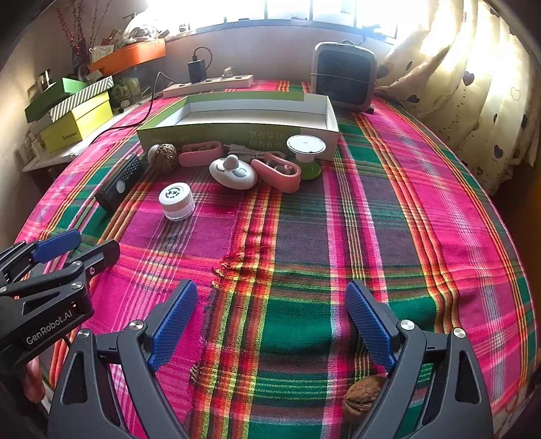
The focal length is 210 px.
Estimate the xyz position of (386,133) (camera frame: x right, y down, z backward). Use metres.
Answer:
(0.189, -0.149, -0.270)

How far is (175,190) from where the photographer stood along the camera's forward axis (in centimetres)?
15.0

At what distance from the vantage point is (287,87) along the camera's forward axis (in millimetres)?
448

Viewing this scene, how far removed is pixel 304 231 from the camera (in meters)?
0.147

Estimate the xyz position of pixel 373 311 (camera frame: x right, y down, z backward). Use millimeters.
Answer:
(46, 37, -78)

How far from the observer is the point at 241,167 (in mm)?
169

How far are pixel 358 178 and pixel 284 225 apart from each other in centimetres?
9.8

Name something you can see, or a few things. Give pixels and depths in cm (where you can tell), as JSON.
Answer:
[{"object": "grey heater", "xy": [343, 79], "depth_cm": 27.9}, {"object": "small walnut", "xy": [363, 395]}, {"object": "power strip", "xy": [208, 84], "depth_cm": 43.7}, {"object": "green stand", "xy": [306, 145], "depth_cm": 16.6}]

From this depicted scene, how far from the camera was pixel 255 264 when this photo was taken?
13.0 cm

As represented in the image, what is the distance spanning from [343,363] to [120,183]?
0.769 feet

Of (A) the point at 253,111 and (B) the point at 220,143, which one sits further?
(A) the point at 253,111

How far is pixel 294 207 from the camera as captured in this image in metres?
0.162

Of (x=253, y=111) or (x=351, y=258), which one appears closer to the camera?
(x=351, y=258)

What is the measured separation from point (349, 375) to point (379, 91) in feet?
2.187

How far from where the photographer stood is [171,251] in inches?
5.36

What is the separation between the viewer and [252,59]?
1.671 ft

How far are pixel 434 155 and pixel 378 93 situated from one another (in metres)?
0.364

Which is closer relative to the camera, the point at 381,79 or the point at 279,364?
the point at 279,364
